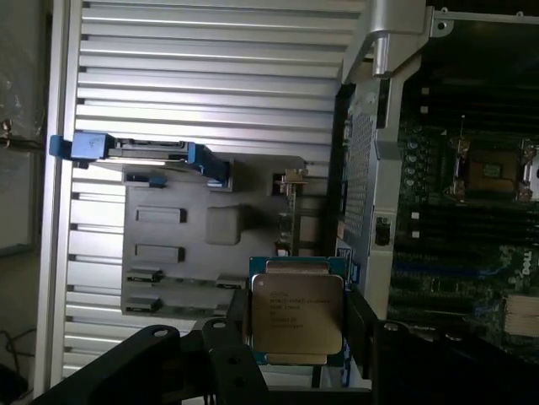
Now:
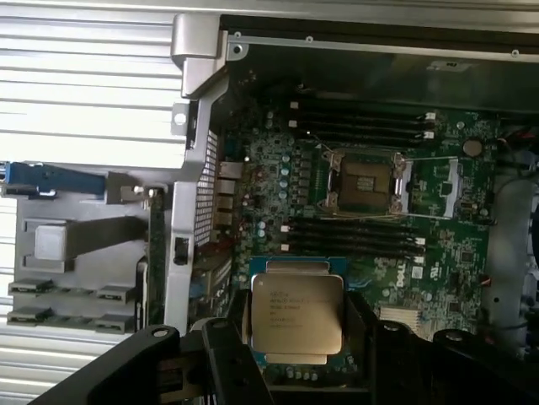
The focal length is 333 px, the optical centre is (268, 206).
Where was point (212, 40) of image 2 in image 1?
[418, 16]
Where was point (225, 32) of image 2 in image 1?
[430, 7]
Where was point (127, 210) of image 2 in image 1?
[243, 198]
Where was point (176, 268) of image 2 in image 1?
[377, 249]
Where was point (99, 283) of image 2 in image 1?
[212, 272]
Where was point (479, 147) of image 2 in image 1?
out of view
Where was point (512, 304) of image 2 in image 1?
out of view
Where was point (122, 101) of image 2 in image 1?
[235, 87]
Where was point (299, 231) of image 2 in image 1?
[424, 218]
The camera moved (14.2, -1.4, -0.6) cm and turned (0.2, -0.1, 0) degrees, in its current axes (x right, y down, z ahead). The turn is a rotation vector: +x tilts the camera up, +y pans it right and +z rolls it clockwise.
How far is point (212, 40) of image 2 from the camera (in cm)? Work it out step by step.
Match in image 1: (418, 16)
Lens distortion: small
Corrected for the turn = (418, 16) rotated by (-0.2, 0.1, 0) degrees = (418, 17)
Shift in x = 418 − 212 = 206 px
Pixels from centre = 418 − 268 = 150 px
Depth = (focal length × move right − pixels from centre × move ahead) / shift = (333 × 14.2 − 150 × (-0.6)) / 206 = (4728.6 − (-90)) / 206 = 4818.6 / 206 = 23.4 cm
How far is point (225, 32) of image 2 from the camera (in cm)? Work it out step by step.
Match in image 1: (430, 7)
Lens distortion: small
Corrected for the turn = (430, 7) rotated by (-0.2, 0.1, 0) degrees = (430, 8)
Shift in x = 430 − 225 = 205 px
Pixels from centre = 430 − 268 = 162 px
Depth = (focal length × move right − pixels from centre × move ahead) / shift = (333 × 14.2 − 162 × (-0.6)) / 205 = (4728.6 − (-97.2)) / 205 = 4825.8 / 205 = 23.5 cm
